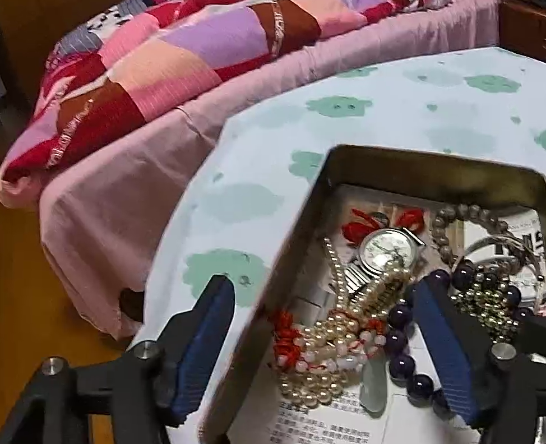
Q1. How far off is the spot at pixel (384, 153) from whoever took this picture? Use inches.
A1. About 8.4 in from the camera.

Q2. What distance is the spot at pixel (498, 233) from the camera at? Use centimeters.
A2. It's 19.1 cm away.

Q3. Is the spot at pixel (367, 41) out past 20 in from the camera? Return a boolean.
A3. true

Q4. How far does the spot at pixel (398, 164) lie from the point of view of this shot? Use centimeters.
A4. Close to 21.6 cm.

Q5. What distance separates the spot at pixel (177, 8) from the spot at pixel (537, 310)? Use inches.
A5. Best guess: 45.3 in.

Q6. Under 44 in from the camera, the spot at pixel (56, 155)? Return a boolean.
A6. true

